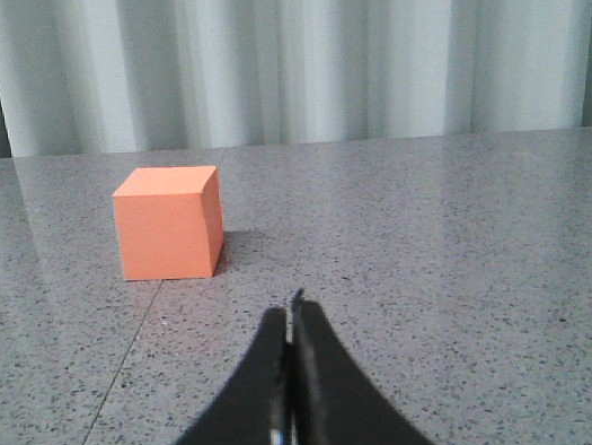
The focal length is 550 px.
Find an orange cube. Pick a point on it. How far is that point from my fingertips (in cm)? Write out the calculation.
Where the fingertips would meet: at (297, 346), depth: about 11.7 cm
Orange cube: at (167, 223), depth: about 36.5 cm
Ahead = object depth - fingertip depth = 36.5 - 11.7 = 24.8 cm
Right of the fingertips: about -7.9 cm
Down from the fingertips: about -1.3 cm
Distance = sqrt(ahead^2 + right^2 + down^2) = sqrt(24.8^2 + (-7.9)^2 + (-1.3)^2) = 26.1 cm
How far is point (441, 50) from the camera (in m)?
0.648
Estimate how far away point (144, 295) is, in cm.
36.0
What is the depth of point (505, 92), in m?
0.686
